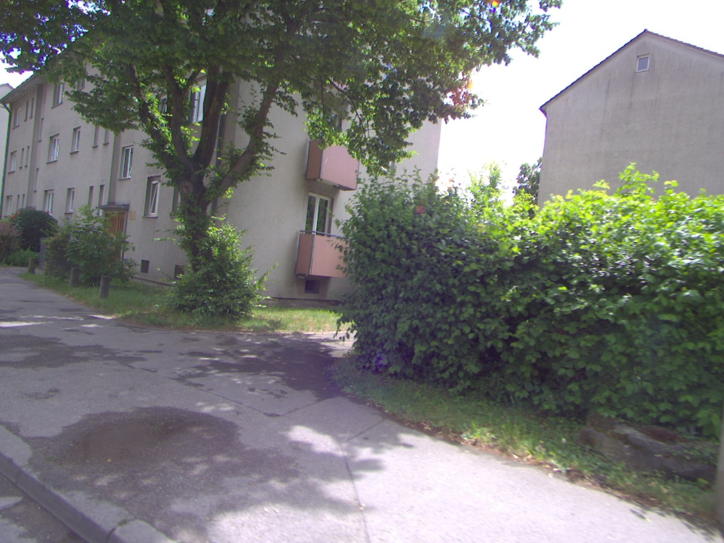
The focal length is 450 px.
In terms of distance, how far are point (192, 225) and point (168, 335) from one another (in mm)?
2573

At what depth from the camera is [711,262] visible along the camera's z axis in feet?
12.0

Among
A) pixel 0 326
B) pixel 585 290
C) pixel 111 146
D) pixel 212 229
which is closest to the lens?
pixel 585 290

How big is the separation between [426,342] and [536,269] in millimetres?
1541

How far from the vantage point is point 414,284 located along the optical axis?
16.9 feet

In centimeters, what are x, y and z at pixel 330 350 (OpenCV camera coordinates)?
(-49, 123, 723)

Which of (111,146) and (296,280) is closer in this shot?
(296,280)

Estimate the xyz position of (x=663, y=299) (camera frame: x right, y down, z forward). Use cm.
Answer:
(271, 25, 384)

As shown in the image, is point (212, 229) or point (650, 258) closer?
point (650, 258)

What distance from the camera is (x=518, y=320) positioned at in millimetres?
5055

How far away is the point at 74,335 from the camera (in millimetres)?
6640

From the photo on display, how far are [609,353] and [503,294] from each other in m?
1.21

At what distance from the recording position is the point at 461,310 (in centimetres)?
510

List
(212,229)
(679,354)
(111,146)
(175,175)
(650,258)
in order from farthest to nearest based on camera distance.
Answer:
(111,146), (212,229), (175,175), (650,258), (679,354)

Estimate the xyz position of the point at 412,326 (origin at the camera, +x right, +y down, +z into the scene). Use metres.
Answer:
(0.61, 0.64, 5.31)

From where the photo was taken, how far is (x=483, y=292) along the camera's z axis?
4975mm

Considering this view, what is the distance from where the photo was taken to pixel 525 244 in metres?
5.18

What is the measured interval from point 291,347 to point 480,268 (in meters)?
3.49

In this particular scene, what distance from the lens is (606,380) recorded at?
4349mm

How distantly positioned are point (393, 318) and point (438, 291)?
0.69 meters

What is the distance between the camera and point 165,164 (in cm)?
889

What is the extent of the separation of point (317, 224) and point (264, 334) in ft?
21.1

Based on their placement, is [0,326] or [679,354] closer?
[679,354]
